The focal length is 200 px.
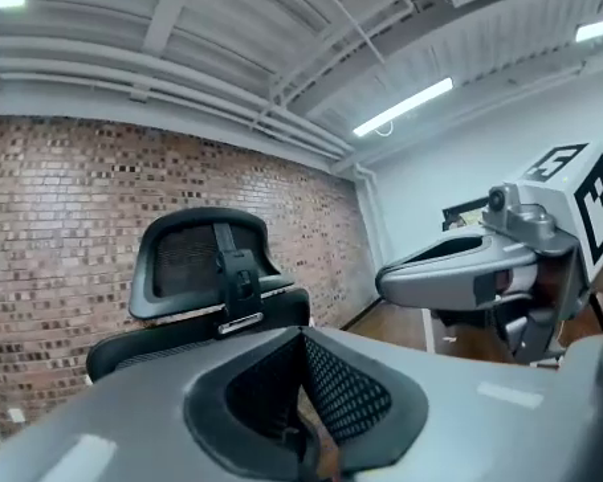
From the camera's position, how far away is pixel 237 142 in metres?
1.91

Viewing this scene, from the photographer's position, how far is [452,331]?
1.68 m

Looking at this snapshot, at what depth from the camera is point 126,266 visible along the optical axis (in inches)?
41.46

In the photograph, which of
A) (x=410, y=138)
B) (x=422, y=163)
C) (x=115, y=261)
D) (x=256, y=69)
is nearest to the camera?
(x=115, y=261)

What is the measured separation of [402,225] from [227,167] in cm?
273.3

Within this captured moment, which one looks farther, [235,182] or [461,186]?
[461,186]

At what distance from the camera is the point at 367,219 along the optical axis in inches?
139.72

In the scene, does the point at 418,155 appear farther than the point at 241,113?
Yes

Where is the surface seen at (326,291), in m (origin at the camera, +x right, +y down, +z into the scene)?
(0.310, 0.632, 2.415)

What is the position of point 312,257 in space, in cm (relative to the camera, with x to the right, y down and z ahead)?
(12.6, 19.8, 236.0)

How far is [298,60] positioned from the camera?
1.43m

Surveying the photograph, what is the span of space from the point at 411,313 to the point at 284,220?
84.23 inches

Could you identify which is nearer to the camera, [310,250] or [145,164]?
[145,164]

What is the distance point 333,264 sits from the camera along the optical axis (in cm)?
263.8

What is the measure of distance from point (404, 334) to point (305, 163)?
8.241ft

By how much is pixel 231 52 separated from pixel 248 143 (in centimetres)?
93.6

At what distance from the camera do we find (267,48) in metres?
1.33

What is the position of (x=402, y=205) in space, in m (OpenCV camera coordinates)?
(1.653, -0.568, 3.038)

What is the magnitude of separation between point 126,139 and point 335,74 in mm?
2042

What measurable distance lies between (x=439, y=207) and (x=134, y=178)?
3.66 metres

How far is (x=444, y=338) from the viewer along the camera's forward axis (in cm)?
163.1

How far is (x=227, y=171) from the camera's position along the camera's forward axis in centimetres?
176.5

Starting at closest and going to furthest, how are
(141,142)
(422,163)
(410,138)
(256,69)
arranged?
(141,142) → (256,69) → (410,138) → (422,163)
